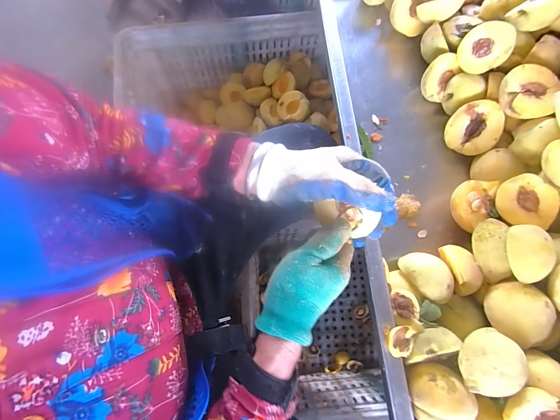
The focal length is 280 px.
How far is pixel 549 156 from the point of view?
0.333 metres

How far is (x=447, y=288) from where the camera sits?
0.324 meters

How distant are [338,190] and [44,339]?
0.223 meters

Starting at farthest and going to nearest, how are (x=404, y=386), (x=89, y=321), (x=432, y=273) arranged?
(x=432, y=273), (x=404, y=386), (x=89, y=321)

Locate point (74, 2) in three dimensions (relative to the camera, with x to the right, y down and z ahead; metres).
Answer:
(-0.749, -0.758, 1.029)

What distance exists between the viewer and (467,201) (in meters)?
0.363

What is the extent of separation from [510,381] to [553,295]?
10.9 centimetres

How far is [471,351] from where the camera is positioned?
0.289m

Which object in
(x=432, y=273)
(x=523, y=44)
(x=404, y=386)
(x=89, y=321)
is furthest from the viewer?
(x=523, y=44)

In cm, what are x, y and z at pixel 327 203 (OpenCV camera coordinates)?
(4.7, -0.6, 28.0)

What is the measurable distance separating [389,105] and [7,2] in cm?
147.7

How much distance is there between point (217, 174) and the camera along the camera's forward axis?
0.273 meters

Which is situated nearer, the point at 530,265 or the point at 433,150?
the point at 530,265

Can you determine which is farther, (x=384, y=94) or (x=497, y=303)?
(x=384, y=94)

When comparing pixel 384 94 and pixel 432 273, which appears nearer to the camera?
pixel 432 273

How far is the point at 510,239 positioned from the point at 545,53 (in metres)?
0.277

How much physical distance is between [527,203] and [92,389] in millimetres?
464

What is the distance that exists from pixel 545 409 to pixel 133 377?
0.364m

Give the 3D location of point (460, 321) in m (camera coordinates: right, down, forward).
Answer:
(0.219, 0.136, 0.343)

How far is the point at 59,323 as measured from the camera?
0.576 ft

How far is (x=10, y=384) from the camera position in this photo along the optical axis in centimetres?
14.5

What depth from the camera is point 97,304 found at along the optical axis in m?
0.198

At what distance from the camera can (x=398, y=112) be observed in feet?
1.473
